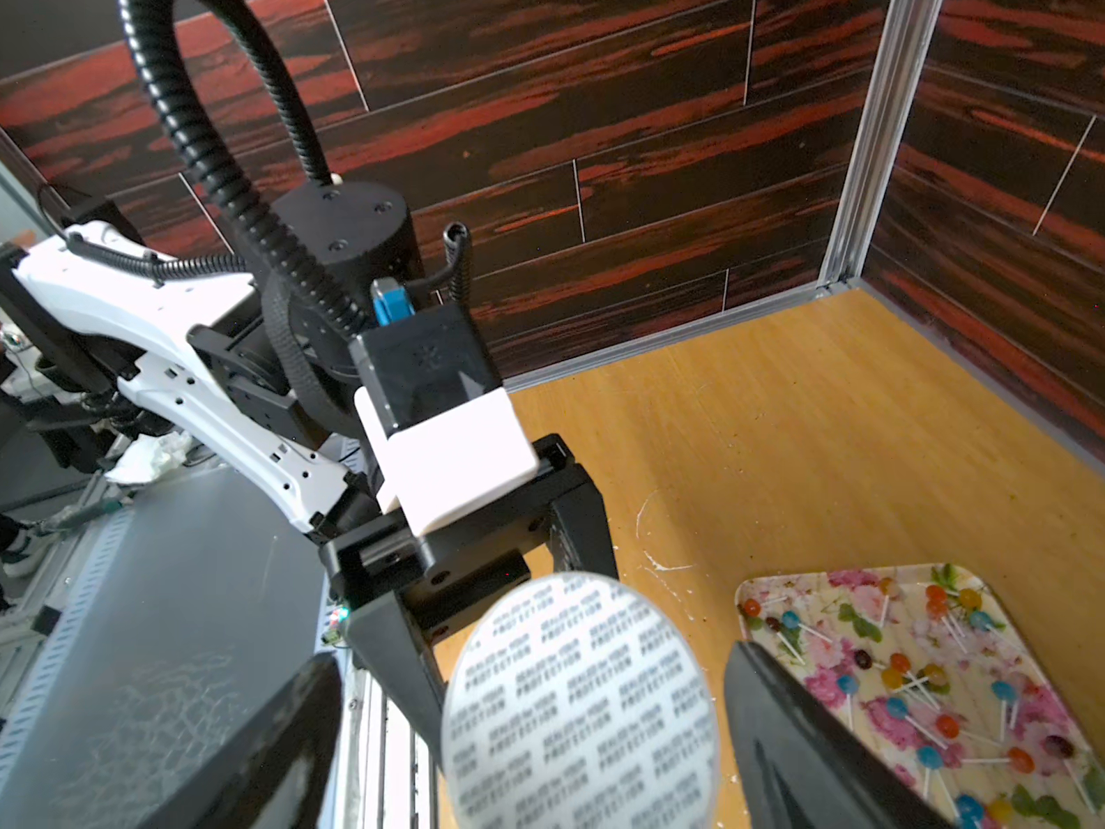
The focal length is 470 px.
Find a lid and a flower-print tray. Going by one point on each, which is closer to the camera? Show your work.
Lid: pixel (577, 702), depth ≈ 9.0 cm
Flower-print tray: pixel (788, 582), depth ≈ 46.3 cm
Depths: 9.0 < 46.3
Answer: lid
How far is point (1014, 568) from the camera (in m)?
0.433
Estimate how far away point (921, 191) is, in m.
0.620
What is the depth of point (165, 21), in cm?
10.5
